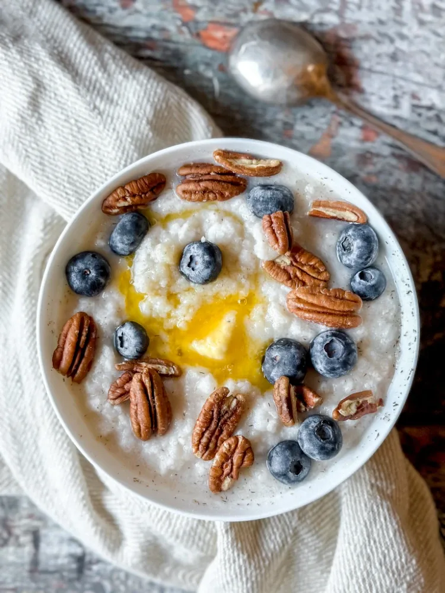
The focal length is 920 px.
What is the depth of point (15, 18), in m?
0.422
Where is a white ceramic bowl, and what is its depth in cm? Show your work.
Position in the image: (120, 467)
Opposite edges: (40, 292), (411, 378)
Span in pixels = √((411 - 40)² + (378 - 292)²) = 381 px
Actual span ≈ 15.4 cm
Depth = focal length · actual span / span in pixels = 920 · 15.4 / 381 = 37.2 cm
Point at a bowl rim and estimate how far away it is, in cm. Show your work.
Position in the image: (247, 149)
Opposite edges: (155, 152), (309, 501)
Span in pixels = √((309 - 155)² + (501 - 152)²) = 381 px
Actual span ≈ 15.4 cm
Depth = focal length · actual span / span in pixels = 920 · 15.4 / 381 = 37.2 cm
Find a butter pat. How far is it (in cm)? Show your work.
Position in the image: (217, 338)
Opposite edges: (202, 356), (236, 312)
Span in pixels = √((236 - 202)² + (356 - 312)²) = 56 px
Actual span ≈ 2.2 cm
Depth = focal length · actual span / span in pixels = 920 · 2.2 / 56 = 36.1 cm
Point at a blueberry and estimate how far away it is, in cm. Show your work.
Position in the image: (333, 353)
Opposite edges: (321, 332), (345, 374)
Span in pixels = √((345 - 321)² + (374 - 332)²) = 48 px
Actual span ≈ 1.9 cm
Depth = focal length · actual span / span in pixels = 920 · 1.9 / 48 = 36.4 cm
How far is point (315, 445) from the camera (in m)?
0.356
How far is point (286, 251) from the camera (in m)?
0.361
